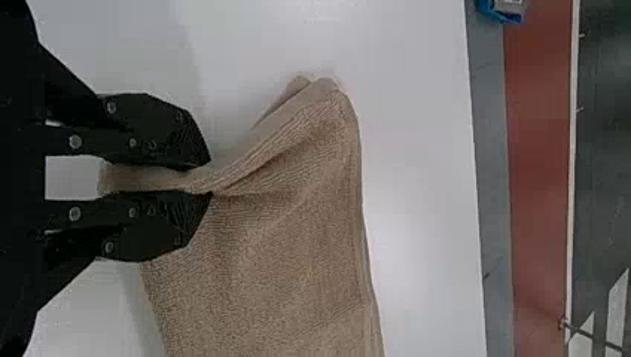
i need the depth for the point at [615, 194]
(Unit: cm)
~288.5 centimetres

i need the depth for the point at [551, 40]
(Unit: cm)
~194.6 centimetres

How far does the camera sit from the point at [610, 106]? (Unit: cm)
~255.5 centimetres

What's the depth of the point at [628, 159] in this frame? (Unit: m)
~2.950 metres

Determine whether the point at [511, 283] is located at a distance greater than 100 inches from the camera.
no

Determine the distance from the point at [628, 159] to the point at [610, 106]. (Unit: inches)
~30.5 inches

